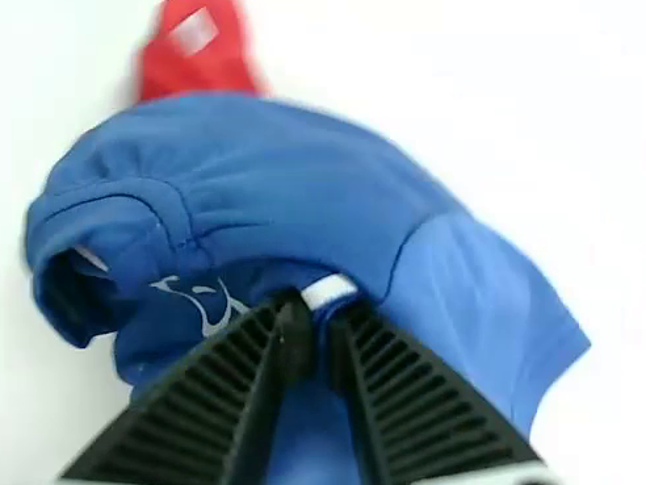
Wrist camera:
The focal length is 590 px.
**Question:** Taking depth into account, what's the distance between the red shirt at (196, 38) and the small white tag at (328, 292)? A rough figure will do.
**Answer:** About 0.22 meters

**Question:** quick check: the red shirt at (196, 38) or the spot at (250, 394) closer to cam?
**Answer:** The spot at (250, 394)

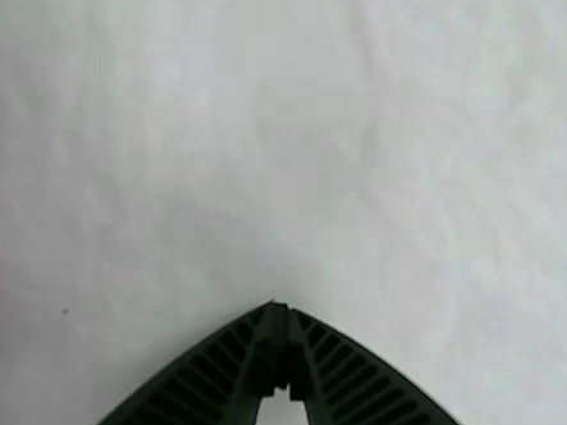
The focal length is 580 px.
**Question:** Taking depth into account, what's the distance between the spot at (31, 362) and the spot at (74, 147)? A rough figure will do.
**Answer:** About 0.05 meters

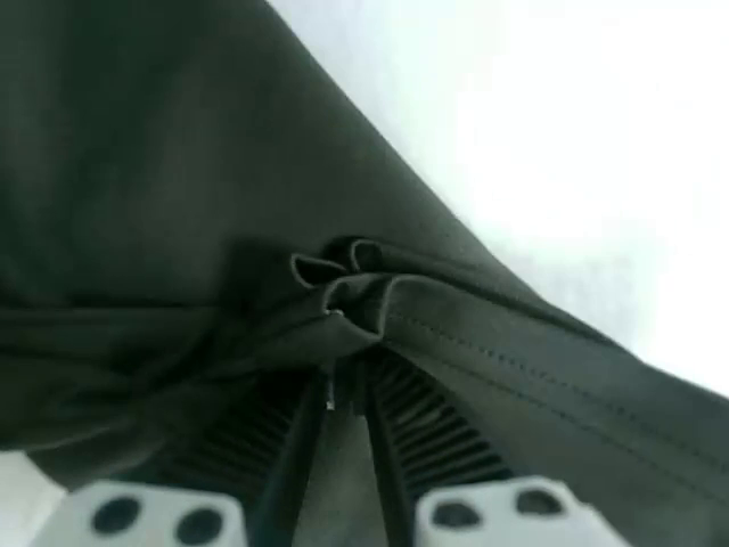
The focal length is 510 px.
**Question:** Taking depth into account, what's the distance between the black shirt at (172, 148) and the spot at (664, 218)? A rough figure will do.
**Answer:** About 0.12 meters

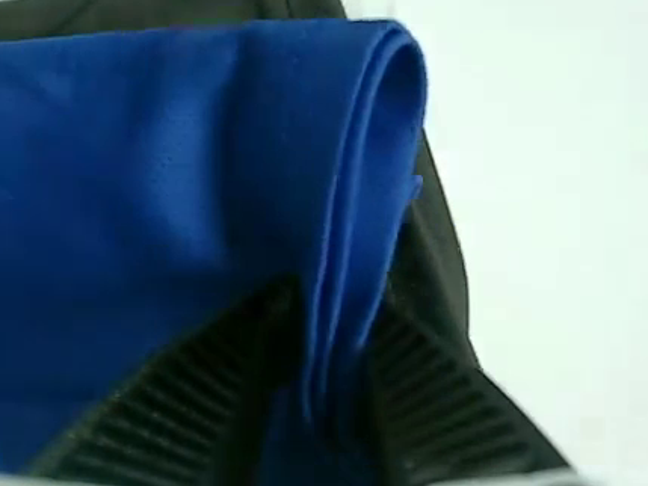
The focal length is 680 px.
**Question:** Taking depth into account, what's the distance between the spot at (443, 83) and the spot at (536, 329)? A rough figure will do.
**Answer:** About 0.08 meters

